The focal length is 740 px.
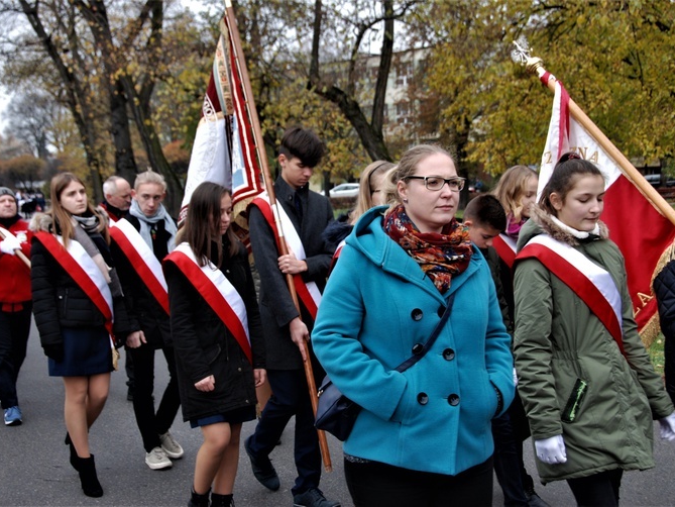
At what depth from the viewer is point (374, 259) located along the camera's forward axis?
236 cm

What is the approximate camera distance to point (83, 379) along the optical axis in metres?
4.55

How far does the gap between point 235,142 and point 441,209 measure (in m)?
2.75

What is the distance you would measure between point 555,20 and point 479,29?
3.66 feet

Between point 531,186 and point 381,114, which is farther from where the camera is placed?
point 381,114

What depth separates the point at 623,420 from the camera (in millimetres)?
2866

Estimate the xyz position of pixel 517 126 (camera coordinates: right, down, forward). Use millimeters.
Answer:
(2922, -2060, 12069)

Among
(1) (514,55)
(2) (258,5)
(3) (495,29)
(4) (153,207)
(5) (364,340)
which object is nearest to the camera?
(5) (364,340)

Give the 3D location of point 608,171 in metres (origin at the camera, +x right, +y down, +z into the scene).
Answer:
(1.42, -0.43, 3.88)

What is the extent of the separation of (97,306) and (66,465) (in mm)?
1312

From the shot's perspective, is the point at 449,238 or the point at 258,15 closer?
the point at 449,238

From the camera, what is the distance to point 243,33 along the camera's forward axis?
14206 mm

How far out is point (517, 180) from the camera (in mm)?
4504

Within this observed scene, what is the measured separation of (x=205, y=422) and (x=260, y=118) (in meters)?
12.2

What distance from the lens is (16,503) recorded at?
4513mm

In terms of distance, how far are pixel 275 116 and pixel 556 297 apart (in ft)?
43.2

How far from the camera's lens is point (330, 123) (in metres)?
16.5

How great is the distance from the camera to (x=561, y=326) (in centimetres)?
296

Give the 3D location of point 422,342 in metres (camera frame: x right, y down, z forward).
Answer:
(0.27, 0.28, 2.36)

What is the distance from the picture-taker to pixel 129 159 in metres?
17.0

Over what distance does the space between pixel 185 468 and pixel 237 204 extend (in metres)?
1.82

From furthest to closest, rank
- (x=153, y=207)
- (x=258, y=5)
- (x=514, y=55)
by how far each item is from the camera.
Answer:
1. (x=258, y=5)
2. (x=153, y=207)
3. (x=514, y=55)

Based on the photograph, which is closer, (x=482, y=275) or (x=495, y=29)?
(x=482, y=275)
